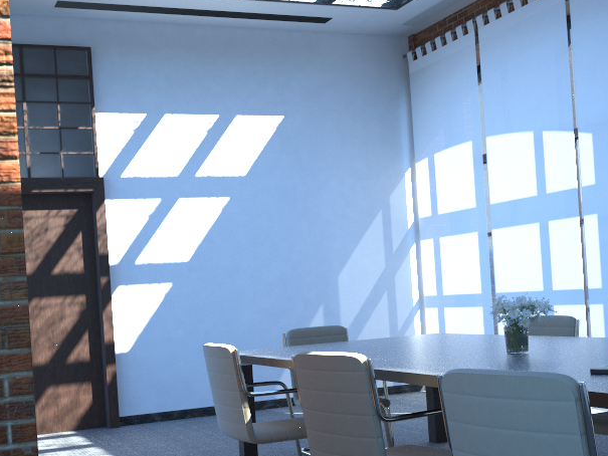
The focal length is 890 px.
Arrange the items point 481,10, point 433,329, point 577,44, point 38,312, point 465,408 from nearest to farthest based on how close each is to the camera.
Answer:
point 465,408
point 577,44
point 38,312
point 481,10
point 433,329

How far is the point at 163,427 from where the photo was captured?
27.2 ft

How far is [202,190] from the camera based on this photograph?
9.11 metres

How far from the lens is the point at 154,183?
29.2 feet

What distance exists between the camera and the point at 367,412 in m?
3.72

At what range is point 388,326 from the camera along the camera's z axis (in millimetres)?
9887

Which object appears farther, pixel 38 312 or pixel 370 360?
pixel 38 312

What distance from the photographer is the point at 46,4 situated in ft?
27.2

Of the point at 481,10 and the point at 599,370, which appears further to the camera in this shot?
the point at 481,10

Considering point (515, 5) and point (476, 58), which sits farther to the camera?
point (476, 58)

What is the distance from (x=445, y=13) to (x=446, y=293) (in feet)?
9.62

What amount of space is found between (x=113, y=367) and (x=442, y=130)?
13.9ft

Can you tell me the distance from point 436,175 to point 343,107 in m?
1.26

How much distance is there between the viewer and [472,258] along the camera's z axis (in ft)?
30.1

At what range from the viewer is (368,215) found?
9.91 meters

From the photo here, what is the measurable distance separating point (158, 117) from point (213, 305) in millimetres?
1984

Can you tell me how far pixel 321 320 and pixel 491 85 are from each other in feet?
9.68

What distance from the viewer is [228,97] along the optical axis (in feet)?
30.6

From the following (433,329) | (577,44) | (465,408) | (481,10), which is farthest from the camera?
(433,329)

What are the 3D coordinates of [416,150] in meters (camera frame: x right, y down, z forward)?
(1.24, -0.86, 10.08)

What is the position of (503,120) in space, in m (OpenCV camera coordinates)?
(1.89, -1.02, 8.70)

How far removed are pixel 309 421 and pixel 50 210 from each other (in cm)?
519

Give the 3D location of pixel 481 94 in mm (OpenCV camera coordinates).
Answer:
(1920, -1432, 9926)
